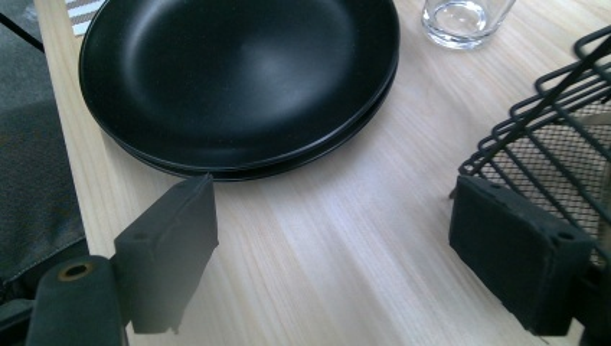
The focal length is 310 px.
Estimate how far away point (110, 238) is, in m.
0.190
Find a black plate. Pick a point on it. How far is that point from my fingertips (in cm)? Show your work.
Where the fingertips would meet: pixel (329, 190), depth ≈ 11.2 cm
Black plate: pixel (225, 82), depth ≈ 21.5 cm
Forward = object depth − fingertip depth = 21.5 − 11.2 = 10.3 cm
Right of the fingertips ≈ -6.3 cm
Down from the fingertips ≈ -6.8 cm
Total distance = √(forward² + right² + down²) = √(10.3² + (-6.3)² + (-6.8)²) = 13.9 cm
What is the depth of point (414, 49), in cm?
23.9
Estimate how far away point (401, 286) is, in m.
0.169
